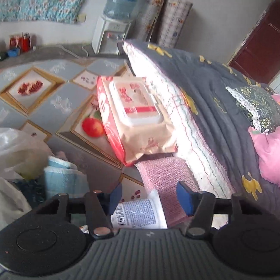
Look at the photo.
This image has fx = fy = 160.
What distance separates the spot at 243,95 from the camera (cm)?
47.1 cm
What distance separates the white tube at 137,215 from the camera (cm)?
17.3 cm
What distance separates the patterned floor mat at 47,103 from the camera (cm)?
28.2 cm
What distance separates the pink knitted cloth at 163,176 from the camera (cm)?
22.5 cm
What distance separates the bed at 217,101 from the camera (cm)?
40.6 cm
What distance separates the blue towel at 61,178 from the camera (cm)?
15.8 cm
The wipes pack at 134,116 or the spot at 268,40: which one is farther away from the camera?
The spot at 268,40
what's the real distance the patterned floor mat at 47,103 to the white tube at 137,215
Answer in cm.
26.9 cm
